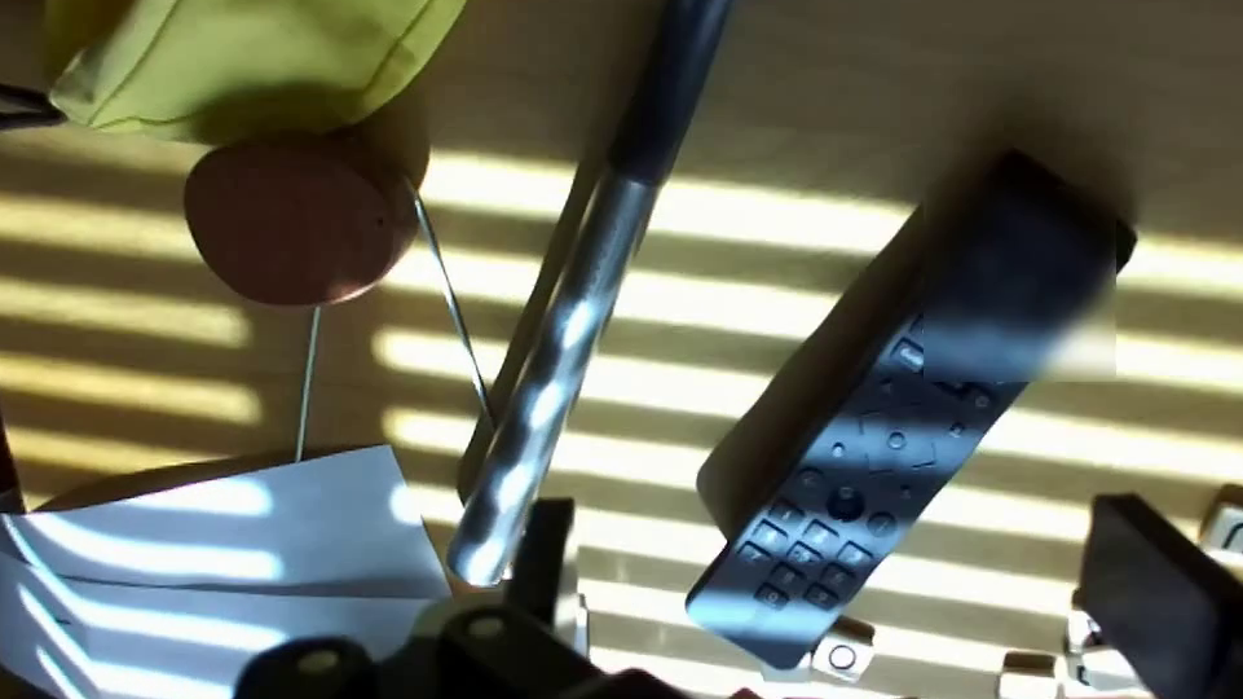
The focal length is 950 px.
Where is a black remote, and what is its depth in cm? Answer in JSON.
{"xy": [1040, 249], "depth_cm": 26.3}
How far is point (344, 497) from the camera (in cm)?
35.7
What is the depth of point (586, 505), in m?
0.345
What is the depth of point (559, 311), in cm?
29.2
